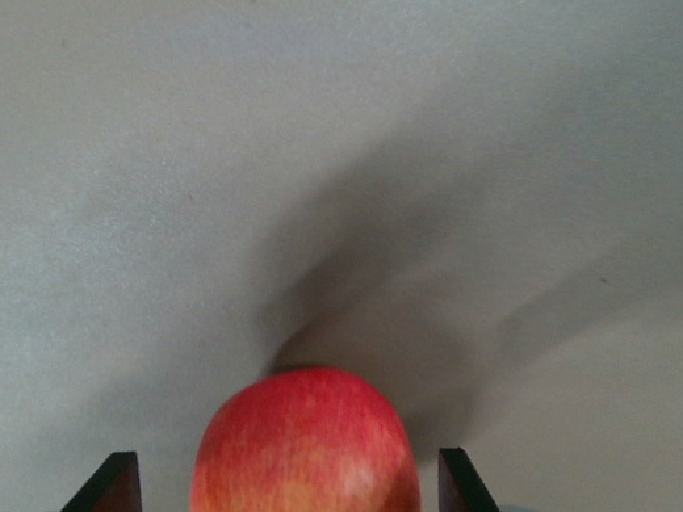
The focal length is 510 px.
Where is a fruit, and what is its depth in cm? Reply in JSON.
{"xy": [304, 499], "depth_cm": 13.7}
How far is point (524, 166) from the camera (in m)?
0.165
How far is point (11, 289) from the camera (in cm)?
19.3
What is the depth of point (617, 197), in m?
0.166
